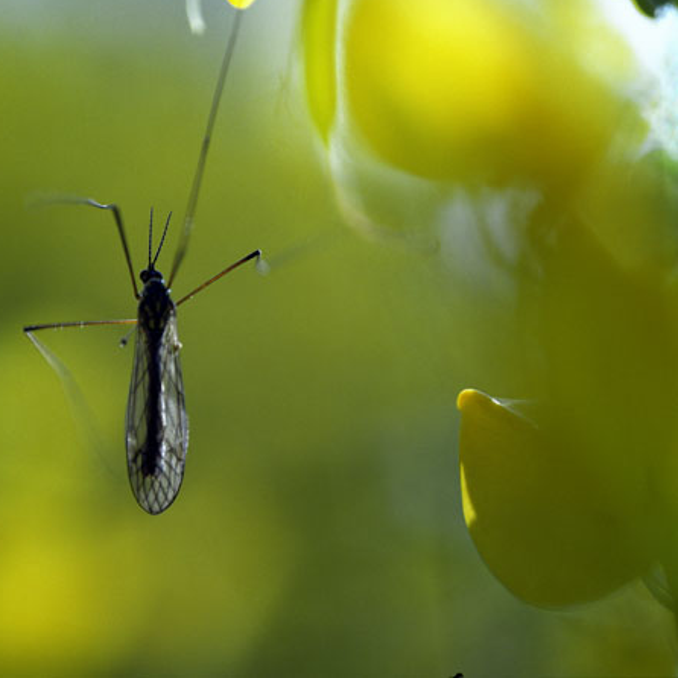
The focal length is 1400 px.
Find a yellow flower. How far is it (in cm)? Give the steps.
Pixel: (543, 510)
Opposite edges: (458, 400), (613, 590)
Apparent size = √((613 − 458)² + (590 − 400)²) = 245 px
Actual size ≈ 1.3 cm
Depth = focal length × actual size / apparent size = 1400 × 1.3 / 245 = 7.4 cm
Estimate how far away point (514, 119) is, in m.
0.078
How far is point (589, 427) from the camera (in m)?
0.075
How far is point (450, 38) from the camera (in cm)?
7.6
